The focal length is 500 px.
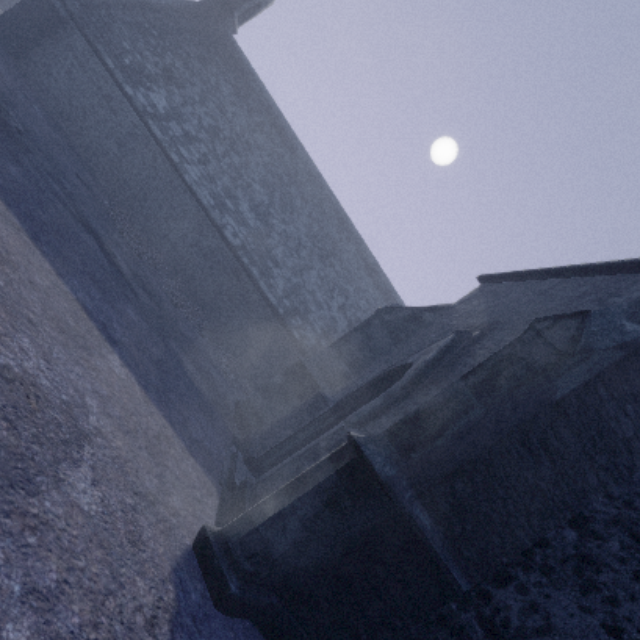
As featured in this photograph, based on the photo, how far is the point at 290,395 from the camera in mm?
13079

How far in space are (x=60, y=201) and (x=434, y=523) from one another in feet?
33.7

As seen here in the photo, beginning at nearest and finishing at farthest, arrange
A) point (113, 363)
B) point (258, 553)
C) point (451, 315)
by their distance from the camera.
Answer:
point (258, 553)
point (113, 363)
point (451, 315)

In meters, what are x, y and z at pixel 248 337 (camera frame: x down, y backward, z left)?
(0.79, -20.71, 3.04)

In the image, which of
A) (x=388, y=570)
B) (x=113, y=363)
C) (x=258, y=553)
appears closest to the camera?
(x=258, y=553)

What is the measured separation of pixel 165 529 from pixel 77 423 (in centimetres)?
154

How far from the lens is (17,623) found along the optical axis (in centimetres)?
281

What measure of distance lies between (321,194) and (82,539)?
24.5 meters

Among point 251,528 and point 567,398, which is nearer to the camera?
point 251,528

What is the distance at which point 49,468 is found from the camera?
164 inches

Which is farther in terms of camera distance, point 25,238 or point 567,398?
point 25,238

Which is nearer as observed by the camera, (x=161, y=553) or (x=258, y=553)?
(x=161, y=553)

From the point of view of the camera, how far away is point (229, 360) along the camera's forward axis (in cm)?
1742

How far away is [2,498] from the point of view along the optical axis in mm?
3395

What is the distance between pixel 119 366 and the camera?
762 cm

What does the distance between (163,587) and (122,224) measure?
44.7 feet

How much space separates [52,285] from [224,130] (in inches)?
698

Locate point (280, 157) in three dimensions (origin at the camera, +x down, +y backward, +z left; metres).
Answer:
(-7.93, -25.48, 2.01)

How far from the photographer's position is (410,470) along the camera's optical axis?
5.79 m

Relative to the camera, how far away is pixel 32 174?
10.5 m

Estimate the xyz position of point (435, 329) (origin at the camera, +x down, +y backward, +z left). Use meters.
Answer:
(0.28, -12.20, -2.75)

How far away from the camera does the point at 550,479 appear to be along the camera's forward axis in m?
6.82

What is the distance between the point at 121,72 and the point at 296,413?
16135mm
